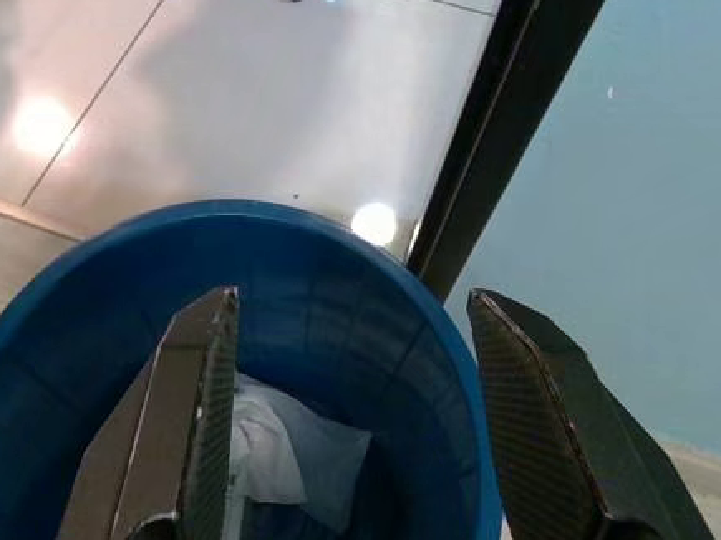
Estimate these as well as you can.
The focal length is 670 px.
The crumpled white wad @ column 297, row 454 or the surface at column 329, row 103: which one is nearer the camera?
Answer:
The crumpled white wad @ column 297, row 454
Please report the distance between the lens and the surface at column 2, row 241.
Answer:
Around 0.699 meters
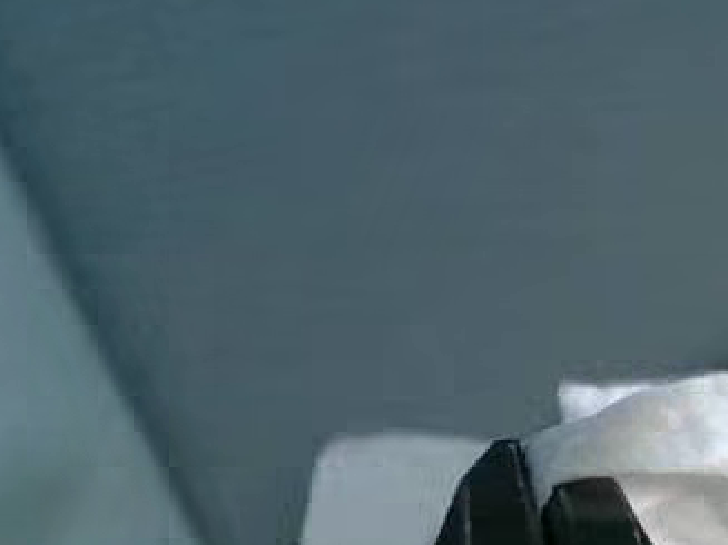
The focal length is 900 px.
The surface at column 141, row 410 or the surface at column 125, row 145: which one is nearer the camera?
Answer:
The surface at column 125, row 145
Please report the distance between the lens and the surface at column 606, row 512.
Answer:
Around 0.082 meters
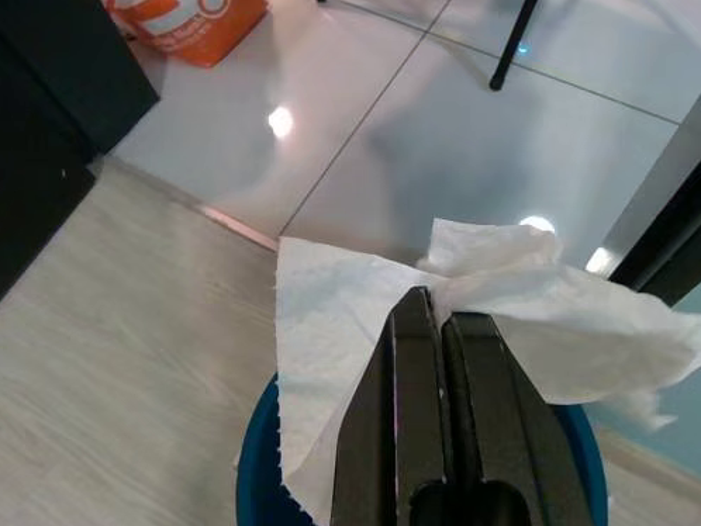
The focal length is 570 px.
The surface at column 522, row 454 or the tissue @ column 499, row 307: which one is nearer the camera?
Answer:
The surface at column 522, row 454
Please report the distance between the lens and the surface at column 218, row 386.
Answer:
Around 0.800 meters
